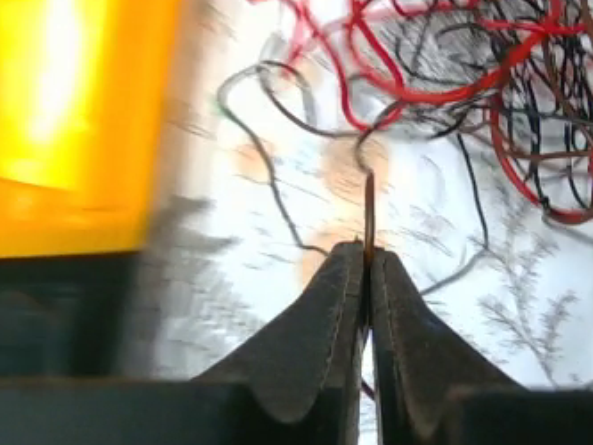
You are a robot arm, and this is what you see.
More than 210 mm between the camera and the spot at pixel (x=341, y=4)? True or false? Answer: True.
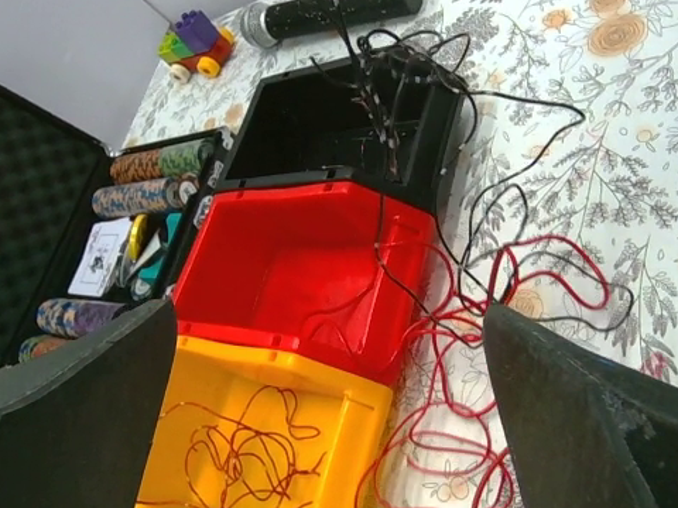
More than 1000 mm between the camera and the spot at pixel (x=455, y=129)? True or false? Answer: False.
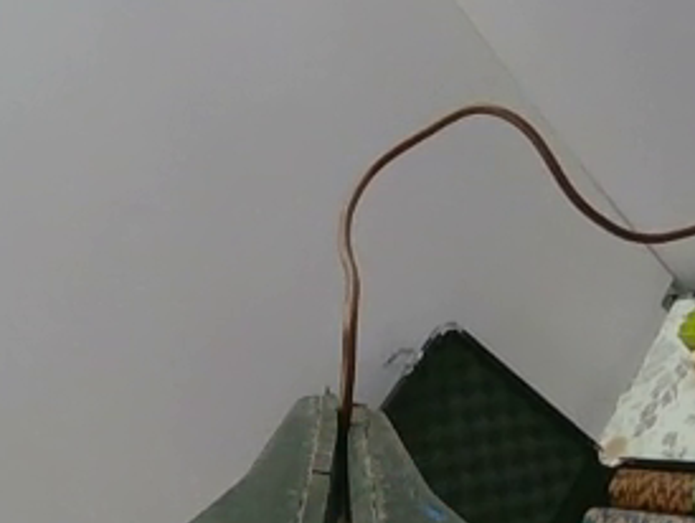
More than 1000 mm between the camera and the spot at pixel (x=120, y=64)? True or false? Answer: False.
